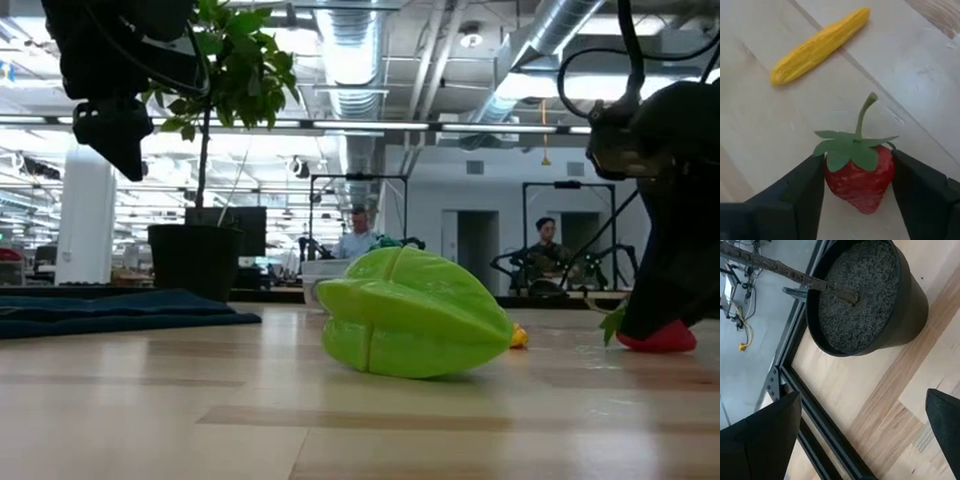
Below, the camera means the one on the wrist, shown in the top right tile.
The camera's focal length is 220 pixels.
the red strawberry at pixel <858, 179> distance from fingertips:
21 mm
